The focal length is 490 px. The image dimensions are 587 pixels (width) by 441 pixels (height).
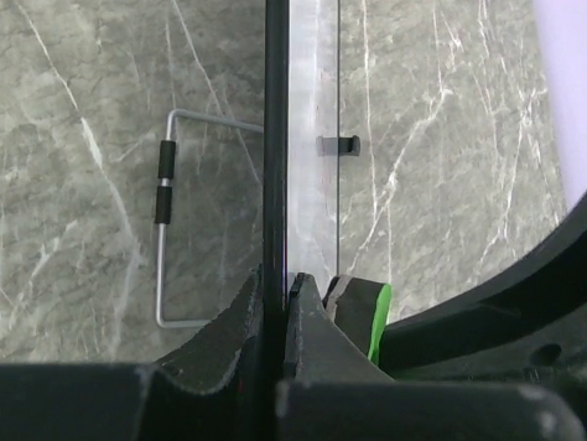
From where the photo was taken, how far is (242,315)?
0.105m

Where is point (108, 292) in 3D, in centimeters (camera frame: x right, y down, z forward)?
(-12.0, 4.7, 31.7)

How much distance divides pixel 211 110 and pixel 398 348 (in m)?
0.254

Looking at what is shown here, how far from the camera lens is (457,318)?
166 mm

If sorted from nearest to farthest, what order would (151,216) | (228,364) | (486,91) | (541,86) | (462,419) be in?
(462,419), (228,364), (151,216), (486,91), (541,86)

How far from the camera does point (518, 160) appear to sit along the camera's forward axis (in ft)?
2.076

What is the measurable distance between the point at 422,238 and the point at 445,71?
194 mm

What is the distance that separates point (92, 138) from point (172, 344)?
150mm

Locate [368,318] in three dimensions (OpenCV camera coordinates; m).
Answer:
(0.024, 0.031, 0.153)

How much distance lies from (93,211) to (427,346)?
0.233m

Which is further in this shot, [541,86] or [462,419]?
[541,86]

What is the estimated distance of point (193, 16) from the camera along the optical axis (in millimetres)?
361

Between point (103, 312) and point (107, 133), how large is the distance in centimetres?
11.7

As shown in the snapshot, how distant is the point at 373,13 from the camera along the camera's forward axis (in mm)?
477

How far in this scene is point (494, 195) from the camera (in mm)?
595

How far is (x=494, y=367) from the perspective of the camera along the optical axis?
133 mm

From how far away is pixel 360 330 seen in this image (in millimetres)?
151

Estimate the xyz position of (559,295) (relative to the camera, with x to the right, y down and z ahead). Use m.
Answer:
(0.087, 0.025, 0.156)

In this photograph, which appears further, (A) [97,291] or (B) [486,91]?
(B) [486,91]

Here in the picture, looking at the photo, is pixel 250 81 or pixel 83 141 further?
pixel 250 81

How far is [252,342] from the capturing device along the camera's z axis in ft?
0.295

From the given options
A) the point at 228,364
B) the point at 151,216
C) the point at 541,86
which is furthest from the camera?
the point at 541,86

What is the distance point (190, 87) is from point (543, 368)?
0.305m
